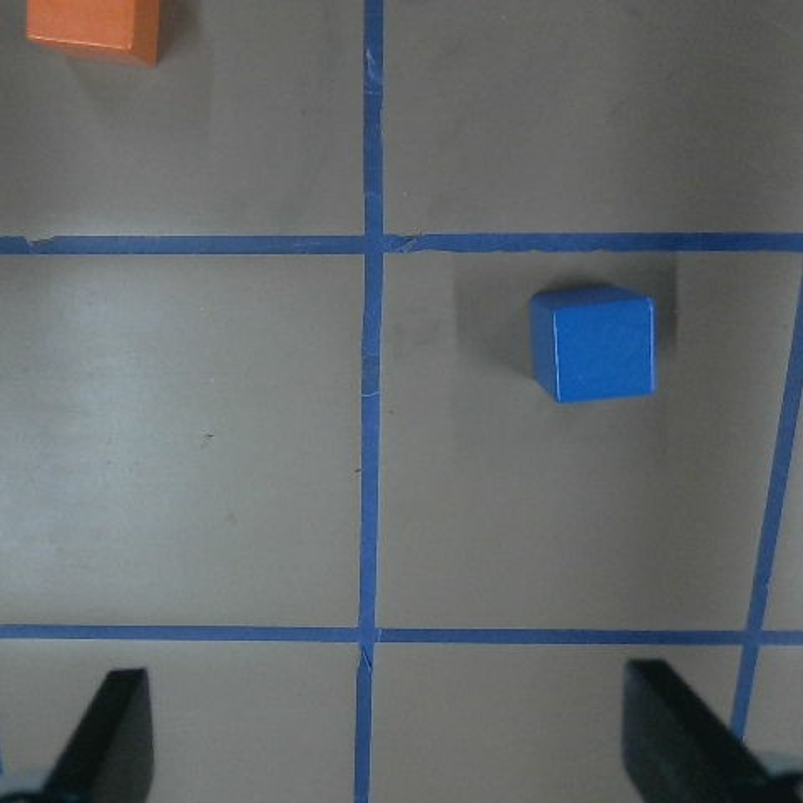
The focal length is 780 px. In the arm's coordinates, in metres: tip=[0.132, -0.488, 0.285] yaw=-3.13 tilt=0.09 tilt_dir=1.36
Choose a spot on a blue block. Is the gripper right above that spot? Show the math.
Blue block: pixel (594, 333)
Spot straight below the gripper: (359, 406)
Gap right in the image ≈ 0.116 m
Gap up in the image ≈ 0.045 m
Image right, in the arm's axes = (cos(yaw), sin(yaw)) = (cos(-3.13), sin(-3.13)) = (-1.000, -0.012)
Image up, in the arm's axes = (-sin(yaw), cos(yaw)) = (0.012, -1.000)
Move = gap right * image right + gap up * image up = 0.116 * (-1.000, -0.012) + 0.045 * (0.012, -1.000) = (-0.115, -0.046) m
Goal = tip + move = (0.132, -0.488) + (-0.115, -0.046) = (0.017, -0.534) m
Distance to move = sqrt((-0.115)^2 + (-0.046)^2) = 0.124 m
Lined up (within 0.02 m)? 0.124 >= 0.02, so no
